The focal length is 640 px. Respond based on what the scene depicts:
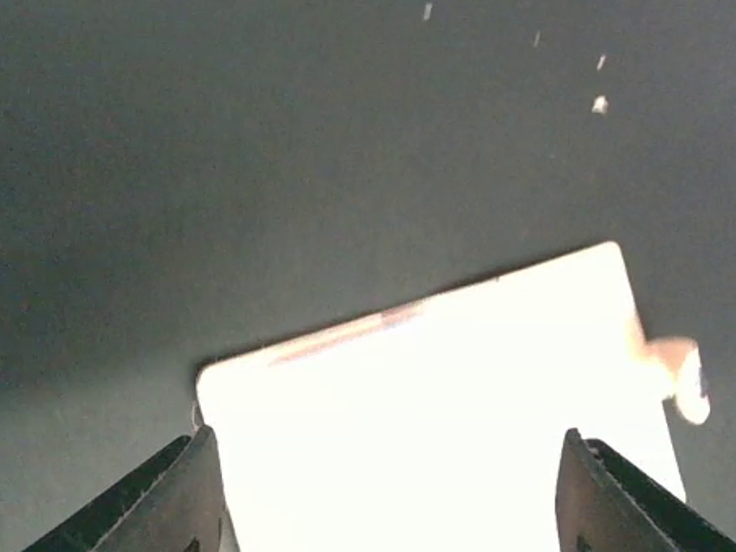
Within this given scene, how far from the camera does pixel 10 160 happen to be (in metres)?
0.166

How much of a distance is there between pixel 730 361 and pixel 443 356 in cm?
14.3

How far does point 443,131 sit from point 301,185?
5.5cm

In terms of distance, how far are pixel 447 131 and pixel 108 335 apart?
0.126 meters

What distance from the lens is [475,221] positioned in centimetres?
22.0

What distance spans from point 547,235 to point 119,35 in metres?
0.155

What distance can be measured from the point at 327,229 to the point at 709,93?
191 millimetres

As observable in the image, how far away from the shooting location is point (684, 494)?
24.9 cm

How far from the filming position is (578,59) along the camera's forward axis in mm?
245

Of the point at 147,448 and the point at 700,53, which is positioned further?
the point at 700,53

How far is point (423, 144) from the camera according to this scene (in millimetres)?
214

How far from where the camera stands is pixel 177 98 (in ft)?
0.603

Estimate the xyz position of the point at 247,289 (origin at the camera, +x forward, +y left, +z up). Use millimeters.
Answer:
(188, 35, -4)

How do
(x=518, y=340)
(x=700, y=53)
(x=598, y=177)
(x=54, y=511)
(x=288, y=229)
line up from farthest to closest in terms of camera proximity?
1. (x=700, y=53)
2. (x=598, y=177)
3. (x=518, y=340)
4. (x=288, y=229)
5. (x=54, y=511)

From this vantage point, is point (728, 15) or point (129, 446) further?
point (728, 15)

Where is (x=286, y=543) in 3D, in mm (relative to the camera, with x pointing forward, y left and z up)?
(183, 23, -75)

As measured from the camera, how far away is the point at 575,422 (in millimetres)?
225

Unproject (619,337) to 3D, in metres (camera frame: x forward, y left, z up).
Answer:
(0.237, -0.094, -0.023)

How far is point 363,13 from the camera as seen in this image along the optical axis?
0.687 ft

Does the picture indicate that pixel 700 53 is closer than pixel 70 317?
No

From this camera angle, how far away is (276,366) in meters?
0.186

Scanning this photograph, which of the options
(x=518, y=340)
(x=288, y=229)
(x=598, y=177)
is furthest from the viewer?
(x=598, y=177)

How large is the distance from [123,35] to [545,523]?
20.2 cm
